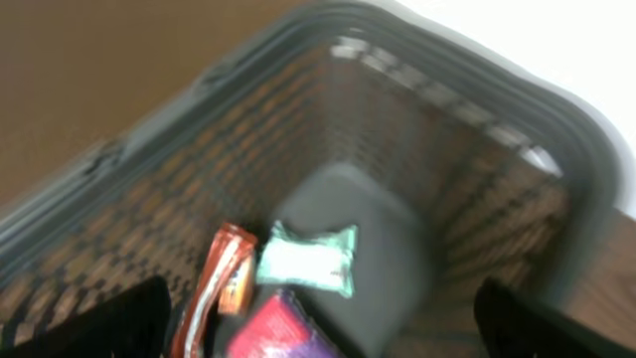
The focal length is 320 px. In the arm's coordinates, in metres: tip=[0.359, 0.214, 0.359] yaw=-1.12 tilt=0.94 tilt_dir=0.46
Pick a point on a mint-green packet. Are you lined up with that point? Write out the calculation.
Mint-green packet: at (308, 262)
Spot straight below the gripper: (321, 335)
Gap right in the image ≈ -0.016 m
Gap up in the image ≈ 0.083 m
Image right, in the arm's axes = (cos(yaw), sin(yaw)) = (cos(-1.12), sin(-1.12)) = (0.436, -0.900)
Image up, in the arm's axes = (-sin(yaw), cos(yaw)) = (0.900, 0.436)
Move = gap right × image right + gap up × image up = -0.016 × (0.436, -0.900) + 0.083 × (0.900, 0.436) = (0.068, 0.051) m
New position = tip + move = (0.359, 0.214) + (0.068, 0.051) = (0.427, 0.265) m
Distance to move = √(0.068² + 0.051²) = 0.085 m
Lined up (within 0.02 m)? 0.085 ≥ 0.02, so no
